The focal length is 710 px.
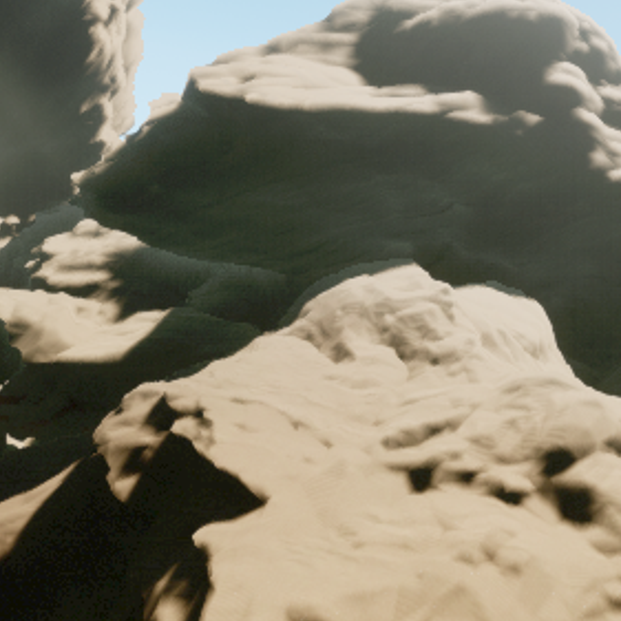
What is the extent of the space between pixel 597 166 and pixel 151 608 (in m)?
26.7

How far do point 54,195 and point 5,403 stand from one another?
25086mm

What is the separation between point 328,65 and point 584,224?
47.0ft

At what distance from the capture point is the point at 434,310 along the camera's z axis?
18485 millimetres

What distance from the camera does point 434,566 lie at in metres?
10.8

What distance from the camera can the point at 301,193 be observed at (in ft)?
95.7

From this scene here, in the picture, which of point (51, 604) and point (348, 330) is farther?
point (348, 330)

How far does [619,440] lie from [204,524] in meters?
7.62

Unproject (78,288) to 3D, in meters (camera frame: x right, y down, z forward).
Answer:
(-15.63, -1.91, 51.39)

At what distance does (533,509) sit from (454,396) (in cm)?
322

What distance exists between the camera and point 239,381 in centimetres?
1620

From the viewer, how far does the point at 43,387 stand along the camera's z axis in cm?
4663

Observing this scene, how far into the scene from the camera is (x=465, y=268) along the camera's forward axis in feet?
117

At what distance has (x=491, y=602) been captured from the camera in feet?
33.9

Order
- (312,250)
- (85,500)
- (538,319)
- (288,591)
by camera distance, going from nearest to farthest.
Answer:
1. (288,591)
2. (85,500)
3. (538,319)
4. (312,250)

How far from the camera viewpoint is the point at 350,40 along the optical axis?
32293mm

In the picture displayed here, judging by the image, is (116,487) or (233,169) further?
(233,169)

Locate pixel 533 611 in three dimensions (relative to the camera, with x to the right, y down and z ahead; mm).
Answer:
(3194, 4147, 10286)

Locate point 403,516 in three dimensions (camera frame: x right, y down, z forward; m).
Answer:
(1.60, 3.29, 12.09)

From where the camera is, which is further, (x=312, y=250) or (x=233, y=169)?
(x=312, y=250)

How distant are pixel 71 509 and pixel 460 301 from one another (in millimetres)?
10305

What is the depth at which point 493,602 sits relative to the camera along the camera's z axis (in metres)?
10.3

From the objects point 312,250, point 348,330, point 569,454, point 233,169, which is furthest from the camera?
point 312,250
